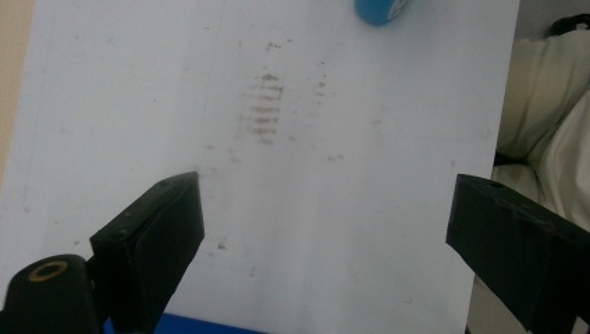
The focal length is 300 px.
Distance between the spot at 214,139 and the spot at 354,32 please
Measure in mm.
183mm

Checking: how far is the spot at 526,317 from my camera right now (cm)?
Looks like 6.6cm.

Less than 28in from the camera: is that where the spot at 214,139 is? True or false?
true

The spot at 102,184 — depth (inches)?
12.6in.

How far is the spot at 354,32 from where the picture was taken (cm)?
Looks like 31.2cm.

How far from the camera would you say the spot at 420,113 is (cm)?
The spot at 420,113 sits about 30.9cm away.

